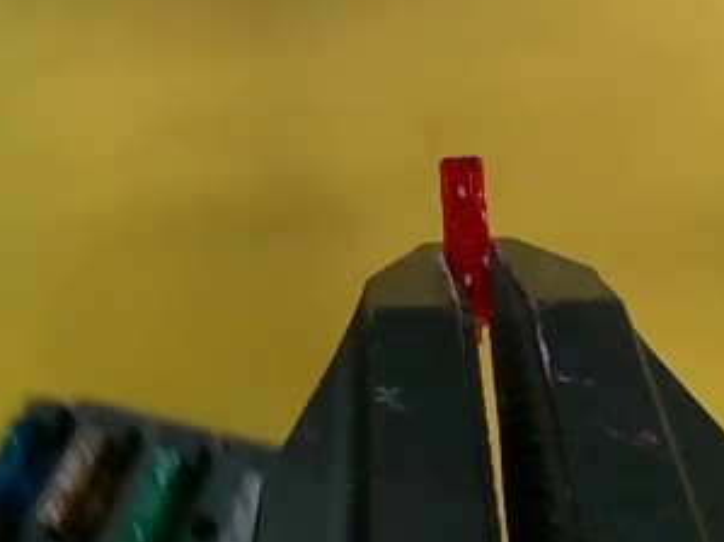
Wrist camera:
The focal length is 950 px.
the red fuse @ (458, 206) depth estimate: 0.098 m
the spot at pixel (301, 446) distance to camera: 0.069 m
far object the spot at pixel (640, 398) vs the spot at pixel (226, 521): the spot at pixel (226, 521)
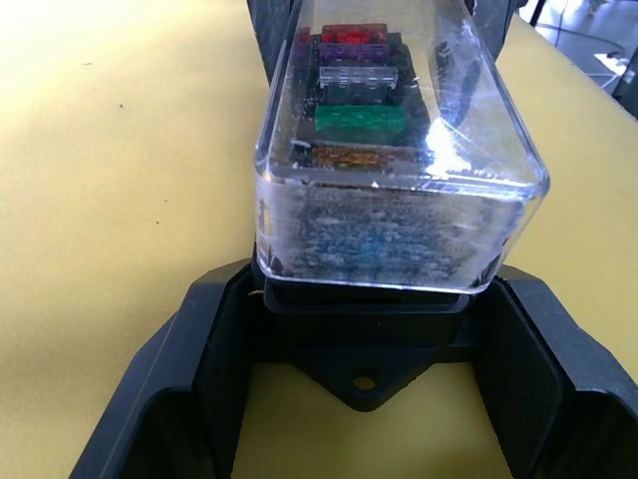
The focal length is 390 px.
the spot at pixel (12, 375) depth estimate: 0.088 m
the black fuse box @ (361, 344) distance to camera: 0.076 m
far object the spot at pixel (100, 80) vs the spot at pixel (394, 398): the spot at pixel (100, 80)
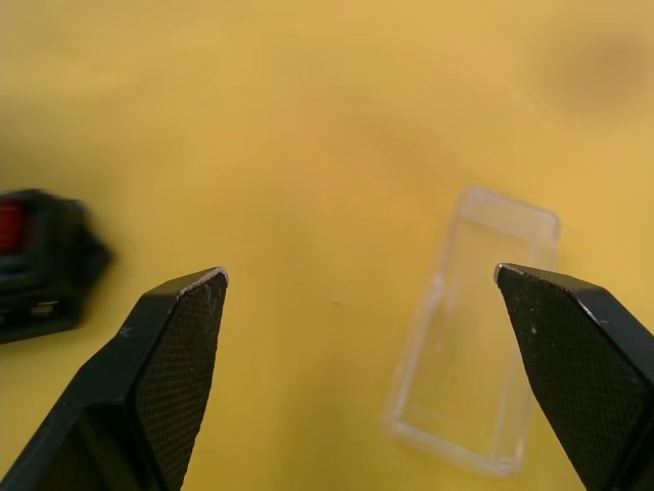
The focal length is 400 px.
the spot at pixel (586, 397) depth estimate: 0.068 m
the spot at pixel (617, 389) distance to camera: 0.061 m
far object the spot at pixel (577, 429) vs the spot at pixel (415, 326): the spot at pixel (415, 326)
